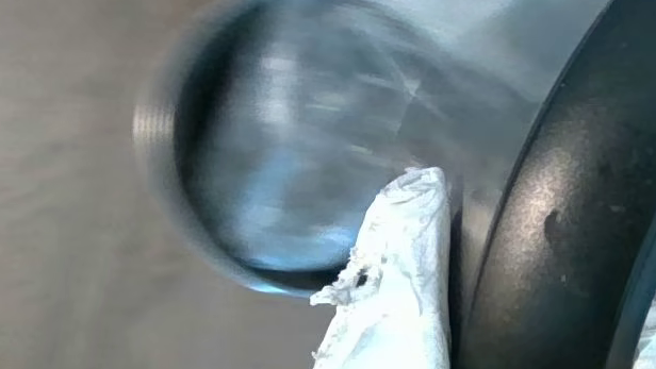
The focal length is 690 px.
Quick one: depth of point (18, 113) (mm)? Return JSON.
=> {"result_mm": 758}
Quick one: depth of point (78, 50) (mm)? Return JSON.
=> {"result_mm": 765}
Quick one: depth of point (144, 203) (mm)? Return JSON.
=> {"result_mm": 759}
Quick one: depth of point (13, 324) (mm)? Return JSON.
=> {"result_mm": 747}
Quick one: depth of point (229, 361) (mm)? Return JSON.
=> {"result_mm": 755}
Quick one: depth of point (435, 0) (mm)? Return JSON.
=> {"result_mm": 793}
